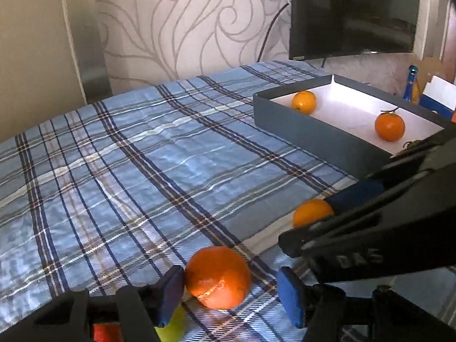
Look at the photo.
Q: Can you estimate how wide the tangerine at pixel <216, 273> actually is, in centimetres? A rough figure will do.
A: About 4 cm, judging by the image.
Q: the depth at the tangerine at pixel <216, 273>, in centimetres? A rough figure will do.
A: Somewhere near 15 cm.
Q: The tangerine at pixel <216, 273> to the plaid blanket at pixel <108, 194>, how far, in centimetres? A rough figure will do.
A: It comes to 16 cm.
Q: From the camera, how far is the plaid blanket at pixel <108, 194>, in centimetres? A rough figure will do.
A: That's 25 cm.
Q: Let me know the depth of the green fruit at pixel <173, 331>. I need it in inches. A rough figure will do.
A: Looks like 5 in.
